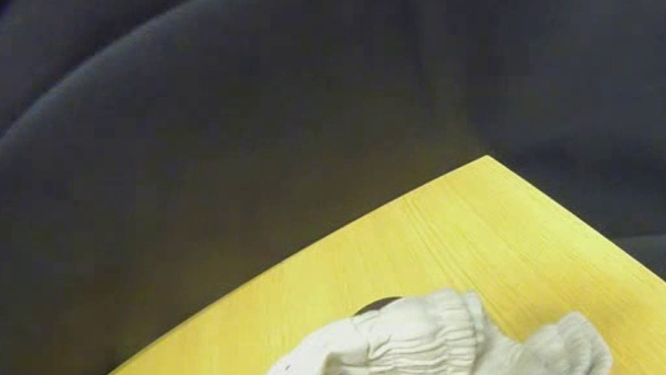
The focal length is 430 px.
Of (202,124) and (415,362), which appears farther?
(202,124)

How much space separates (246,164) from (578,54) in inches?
12.38

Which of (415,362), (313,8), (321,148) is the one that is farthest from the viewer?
(321,148)

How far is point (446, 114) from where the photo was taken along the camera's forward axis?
34.3 centimetres

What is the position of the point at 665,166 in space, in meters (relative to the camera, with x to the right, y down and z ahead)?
(0.394, -0.048, 0.386)

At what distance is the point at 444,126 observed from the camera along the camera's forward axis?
1.147 feet

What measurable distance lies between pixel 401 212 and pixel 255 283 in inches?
5.98

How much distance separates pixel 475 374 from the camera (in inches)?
5.30

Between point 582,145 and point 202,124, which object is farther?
point 582,145

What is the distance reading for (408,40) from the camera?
11.74 inches

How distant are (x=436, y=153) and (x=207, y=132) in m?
0.20

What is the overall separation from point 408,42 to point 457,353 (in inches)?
9.98

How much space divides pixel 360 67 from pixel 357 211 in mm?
145

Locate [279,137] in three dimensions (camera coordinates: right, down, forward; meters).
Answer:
(-0.043, -0.043, 0.318)

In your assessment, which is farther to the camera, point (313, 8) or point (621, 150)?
point (621, 150)

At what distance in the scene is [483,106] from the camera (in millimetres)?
346

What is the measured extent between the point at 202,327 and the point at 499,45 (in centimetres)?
37.7

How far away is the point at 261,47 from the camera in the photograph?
0.28 m

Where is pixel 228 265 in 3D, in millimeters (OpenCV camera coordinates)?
(-99, 72, 365)

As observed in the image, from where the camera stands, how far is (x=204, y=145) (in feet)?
0.99

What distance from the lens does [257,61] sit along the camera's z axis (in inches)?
11.06

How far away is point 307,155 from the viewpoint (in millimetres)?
333

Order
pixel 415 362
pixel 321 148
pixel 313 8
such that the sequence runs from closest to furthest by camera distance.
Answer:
pixel 415 362 → pixel 313 8 → pixel 321 148
